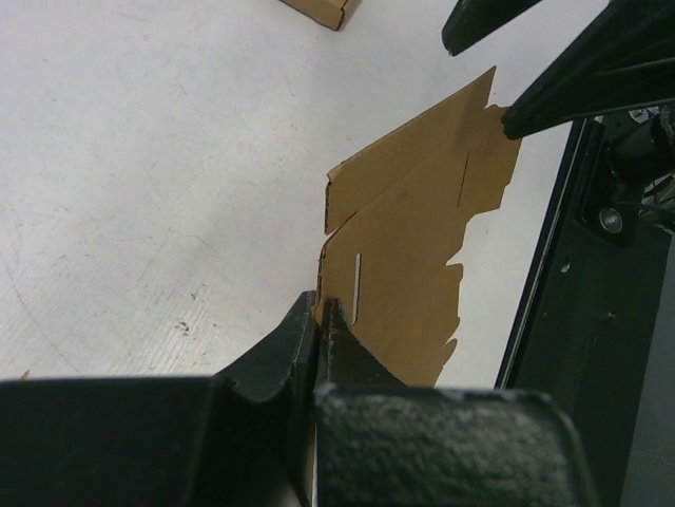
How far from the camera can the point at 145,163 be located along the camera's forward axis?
34.7cm

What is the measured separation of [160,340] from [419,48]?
15.56 inches

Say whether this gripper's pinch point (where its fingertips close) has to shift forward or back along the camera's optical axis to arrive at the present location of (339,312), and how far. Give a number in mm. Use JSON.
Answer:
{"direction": "back", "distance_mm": 25}

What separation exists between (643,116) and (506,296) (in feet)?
1.043

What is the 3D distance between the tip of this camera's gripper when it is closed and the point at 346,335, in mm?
46

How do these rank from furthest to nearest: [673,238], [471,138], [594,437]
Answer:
[673,238] → [594,437] → [471,138]

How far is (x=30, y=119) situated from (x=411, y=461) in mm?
415

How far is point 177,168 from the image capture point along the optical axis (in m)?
0.353

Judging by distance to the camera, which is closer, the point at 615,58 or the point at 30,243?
the point at 615,58

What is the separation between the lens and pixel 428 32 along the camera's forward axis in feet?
1.518

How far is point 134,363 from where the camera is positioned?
0.308m

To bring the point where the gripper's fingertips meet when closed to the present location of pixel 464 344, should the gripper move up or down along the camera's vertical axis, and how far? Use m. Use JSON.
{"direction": "down", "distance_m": 0.062}

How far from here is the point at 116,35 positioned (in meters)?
0.370

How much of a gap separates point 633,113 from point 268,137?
451 mm

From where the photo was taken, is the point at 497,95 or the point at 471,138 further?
the point at 497,95

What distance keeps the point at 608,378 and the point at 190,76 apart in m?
0.494

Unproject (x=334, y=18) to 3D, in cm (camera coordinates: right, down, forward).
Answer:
(0.0, -24.2, 41.6)

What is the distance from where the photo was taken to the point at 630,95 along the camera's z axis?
0.169 metres

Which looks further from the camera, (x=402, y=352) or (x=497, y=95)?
(x=497, y=95)

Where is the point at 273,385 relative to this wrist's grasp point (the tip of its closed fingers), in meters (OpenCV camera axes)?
(-0.006, 0.005, -0.077)

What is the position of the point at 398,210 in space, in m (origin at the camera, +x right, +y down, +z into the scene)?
(0.027, -0.020, 0.179)

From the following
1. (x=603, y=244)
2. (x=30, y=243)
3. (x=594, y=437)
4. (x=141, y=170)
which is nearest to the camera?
(x=30, y=243)

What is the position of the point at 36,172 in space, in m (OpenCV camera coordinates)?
(-0.237, -0.068, 0.324)

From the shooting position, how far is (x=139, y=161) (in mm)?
347

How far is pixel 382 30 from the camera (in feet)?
1.467

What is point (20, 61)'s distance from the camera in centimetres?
34.3

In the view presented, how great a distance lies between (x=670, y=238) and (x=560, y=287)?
17.4 centimetres
